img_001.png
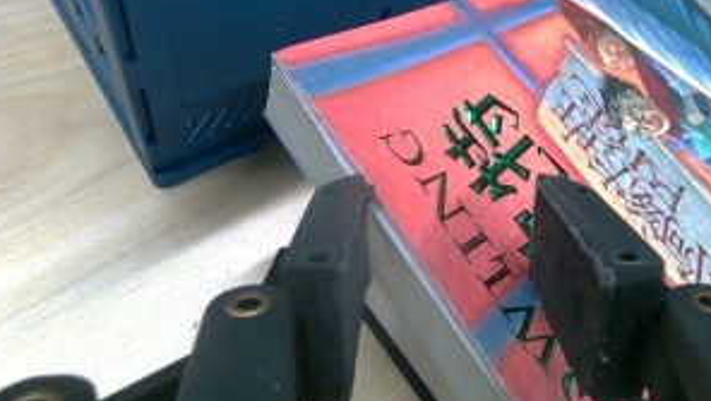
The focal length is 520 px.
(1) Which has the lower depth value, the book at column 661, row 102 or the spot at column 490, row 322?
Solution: It's the spot at column 490, row 322.
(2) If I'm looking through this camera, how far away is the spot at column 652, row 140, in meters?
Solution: Its depth is about 0.124 meters.
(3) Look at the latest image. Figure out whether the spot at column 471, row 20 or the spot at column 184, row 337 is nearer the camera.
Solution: The spot at column 471, row 20 sits closer.
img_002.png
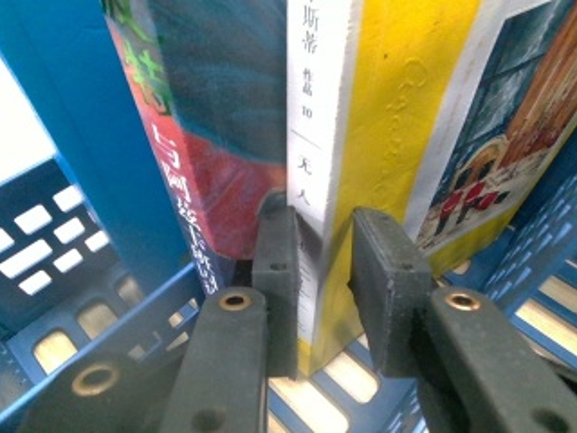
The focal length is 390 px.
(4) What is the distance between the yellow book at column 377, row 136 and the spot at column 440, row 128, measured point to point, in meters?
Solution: roughly 0.027 meters
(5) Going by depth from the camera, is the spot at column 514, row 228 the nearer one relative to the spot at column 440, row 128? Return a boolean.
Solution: false
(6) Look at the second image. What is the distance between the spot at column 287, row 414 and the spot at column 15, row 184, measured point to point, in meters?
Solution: 0.154 meters
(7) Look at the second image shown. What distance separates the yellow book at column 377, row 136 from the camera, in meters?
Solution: Estimated at 0.084 meters.
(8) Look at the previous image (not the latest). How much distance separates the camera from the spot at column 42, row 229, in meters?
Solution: It's 0.164 meters away.
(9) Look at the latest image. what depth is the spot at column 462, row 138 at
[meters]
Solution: About 0.118 meters.
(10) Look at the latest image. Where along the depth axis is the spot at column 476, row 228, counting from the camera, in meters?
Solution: 0.203 meters.
